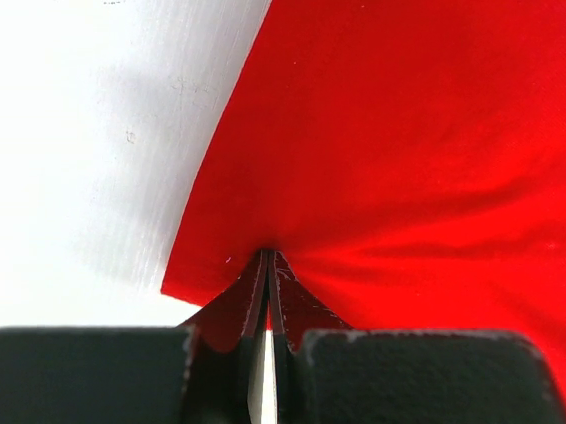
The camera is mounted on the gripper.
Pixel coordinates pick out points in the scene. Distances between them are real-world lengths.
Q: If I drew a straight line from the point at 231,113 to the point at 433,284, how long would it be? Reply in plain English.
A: The direct distance between the point at 231,113 and the point at 433,284 works out to 9.6cm.
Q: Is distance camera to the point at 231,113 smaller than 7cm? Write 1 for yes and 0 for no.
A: 0
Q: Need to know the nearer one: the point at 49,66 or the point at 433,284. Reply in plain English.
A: Comparing how far the point at 49,66 and the point at 433,284 are from the camera, the nearer is the point at 49,66.
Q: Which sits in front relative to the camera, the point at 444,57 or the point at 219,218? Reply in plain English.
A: Of the point at 444,57 and the point at 219,218, nearest the camera position is the point at 444,57.
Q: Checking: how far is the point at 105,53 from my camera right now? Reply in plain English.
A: The z-distance from the camera to the point at 105,53 is 11.5cm.
